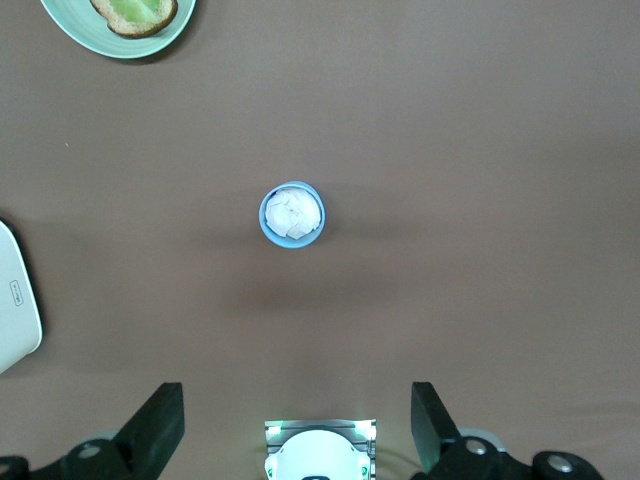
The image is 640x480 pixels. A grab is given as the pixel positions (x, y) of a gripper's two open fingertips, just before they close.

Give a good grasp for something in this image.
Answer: [[257, 218], [324, 232]]

